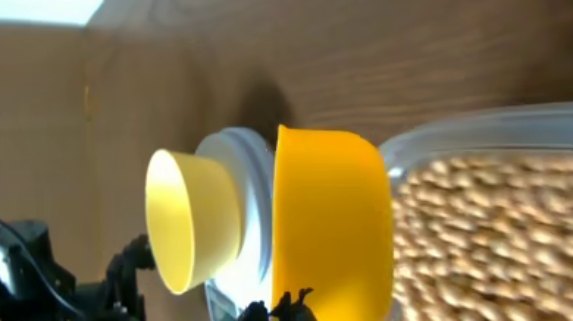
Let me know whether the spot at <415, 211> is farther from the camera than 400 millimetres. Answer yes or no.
no
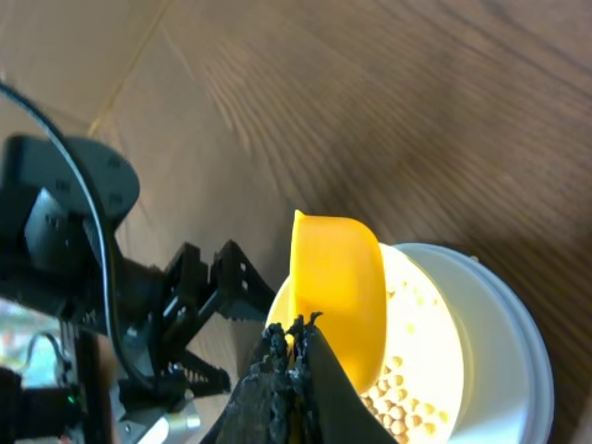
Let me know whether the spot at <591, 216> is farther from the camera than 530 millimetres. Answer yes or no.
no
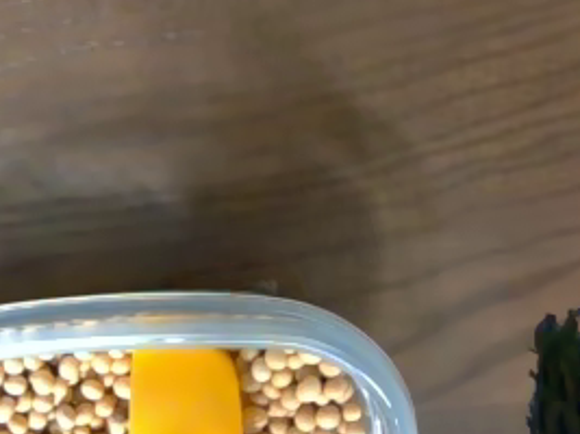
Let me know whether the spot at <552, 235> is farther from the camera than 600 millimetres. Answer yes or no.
no
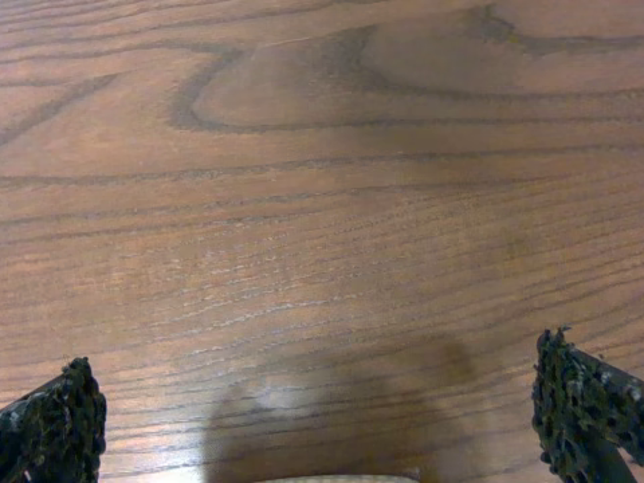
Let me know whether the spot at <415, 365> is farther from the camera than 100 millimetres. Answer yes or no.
yes
